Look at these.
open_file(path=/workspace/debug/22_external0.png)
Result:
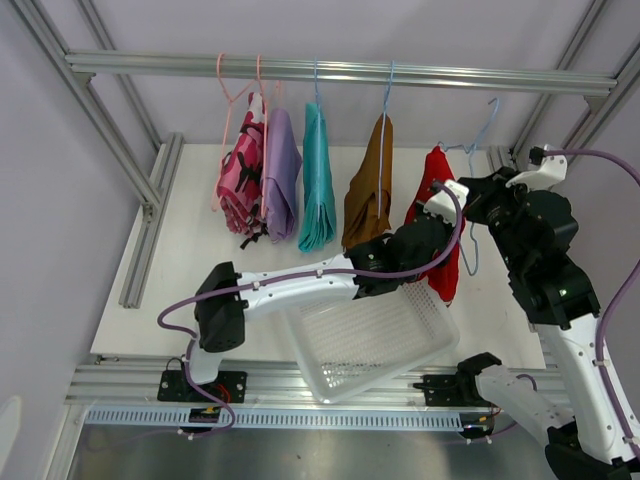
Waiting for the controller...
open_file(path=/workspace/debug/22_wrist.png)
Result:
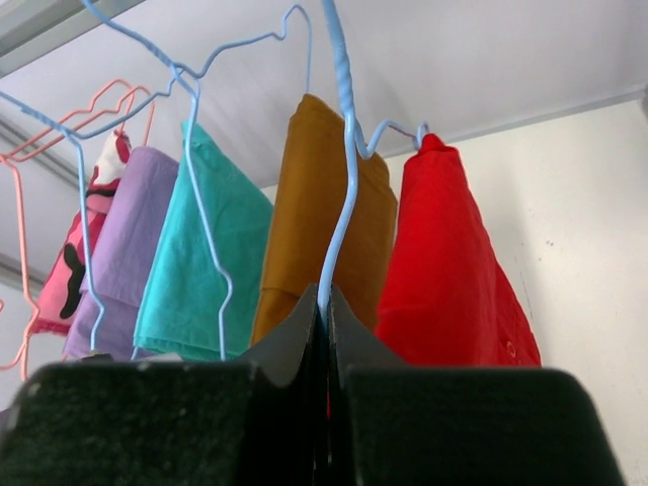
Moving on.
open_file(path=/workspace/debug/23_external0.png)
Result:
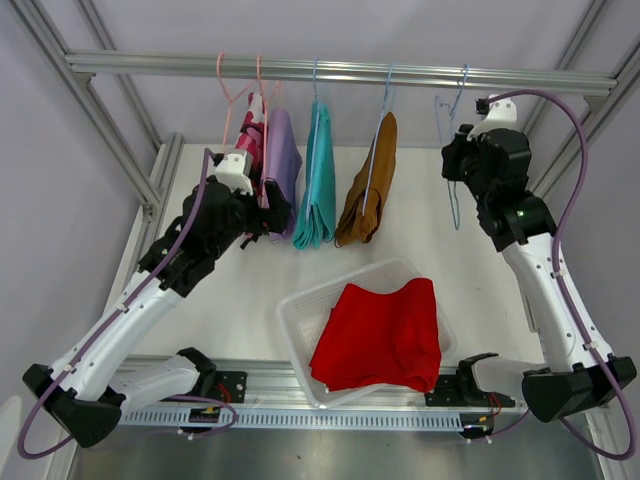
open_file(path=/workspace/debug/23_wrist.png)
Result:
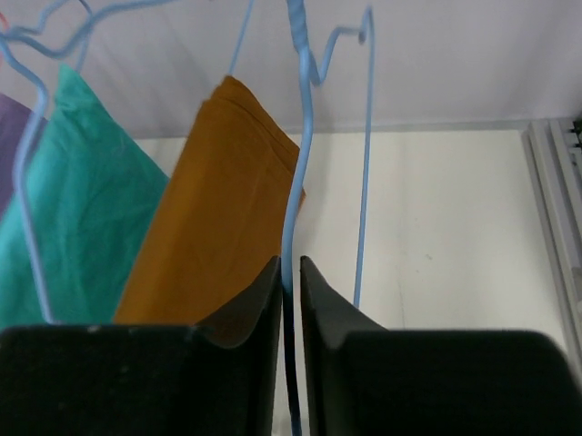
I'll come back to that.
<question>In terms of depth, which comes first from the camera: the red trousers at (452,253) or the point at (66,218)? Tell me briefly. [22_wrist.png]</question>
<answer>Going with the red trousers at (452,253).</answer>
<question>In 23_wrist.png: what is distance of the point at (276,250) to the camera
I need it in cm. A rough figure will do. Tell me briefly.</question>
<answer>Roughly 42 cm.</answer>
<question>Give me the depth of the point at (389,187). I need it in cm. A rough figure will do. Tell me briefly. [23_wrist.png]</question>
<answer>Depth: 57 cm.</answer>
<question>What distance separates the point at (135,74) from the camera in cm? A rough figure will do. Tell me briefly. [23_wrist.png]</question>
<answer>58 cm, roughly.</answer>
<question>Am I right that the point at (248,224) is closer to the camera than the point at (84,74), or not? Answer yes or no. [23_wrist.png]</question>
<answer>Yes</answer>
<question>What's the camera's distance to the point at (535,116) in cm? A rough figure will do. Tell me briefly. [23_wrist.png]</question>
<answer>Somewhere near 57 cm.</answer>
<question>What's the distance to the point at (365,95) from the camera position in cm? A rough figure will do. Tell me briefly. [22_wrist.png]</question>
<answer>About 66 cm from the camera.</answer>
